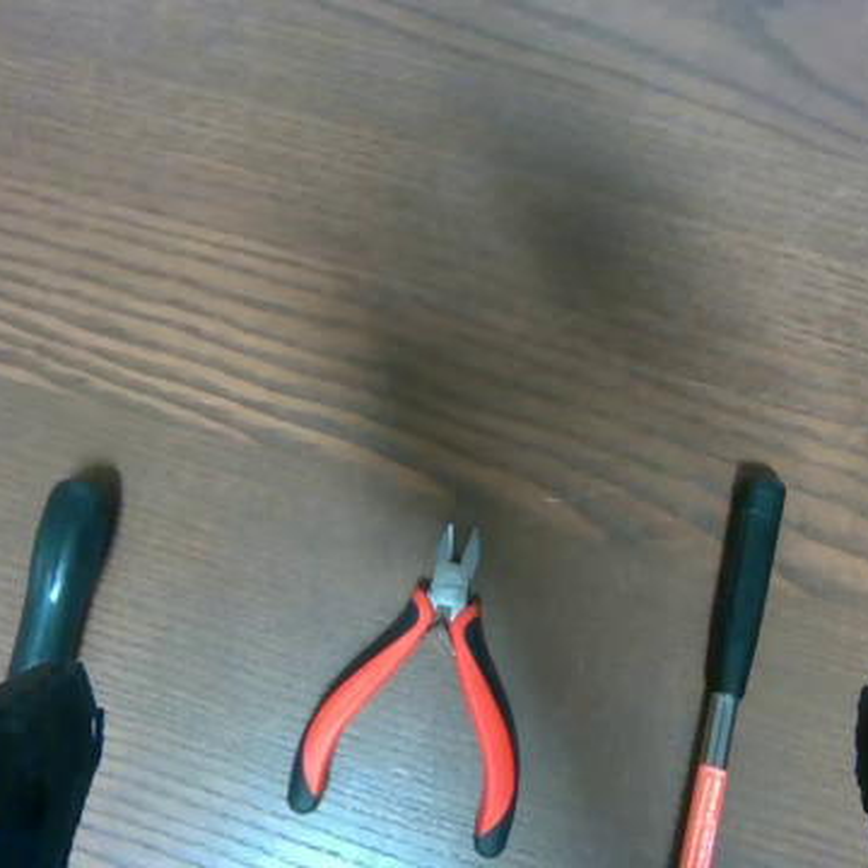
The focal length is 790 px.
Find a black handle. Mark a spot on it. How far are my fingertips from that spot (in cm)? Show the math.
Where the fingertips would meet: at (473, 712), depth ≈ 9.5 cm
Black handle: at (755, 490), depth ≈ 29.3 cm
Ahead = object depth - fingertip depth = 29.3 - 9.5 = 19.8 cm
Right of the fingertips ≈ 10.4 cm
Down from the fingertips ≈ -1.3 cm
Total distance = sqrt(ahead^2 + right^2 + down^2) = sqrt(19.8^2 + 10.4^2 + (-1.3)^2) = 22.4 cm
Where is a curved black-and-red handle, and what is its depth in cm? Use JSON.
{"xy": [370, 671], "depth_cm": 26.9}
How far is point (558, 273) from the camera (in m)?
0.320
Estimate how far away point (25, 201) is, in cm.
31.5
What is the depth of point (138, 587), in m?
0.280
